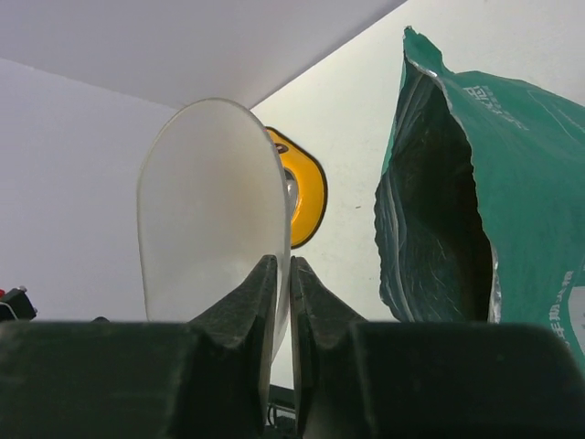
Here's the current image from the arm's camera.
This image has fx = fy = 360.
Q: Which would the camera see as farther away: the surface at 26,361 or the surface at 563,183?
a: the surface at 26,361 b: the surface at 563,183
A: b
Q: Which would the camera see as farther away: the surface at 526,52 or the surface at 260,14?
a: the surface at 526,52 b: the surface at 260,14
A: b
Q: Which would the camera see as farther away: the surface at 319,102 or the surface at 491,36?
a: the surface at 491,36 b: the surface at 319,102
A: b
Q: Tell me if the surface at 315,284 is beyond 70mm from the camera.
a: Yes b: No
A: a
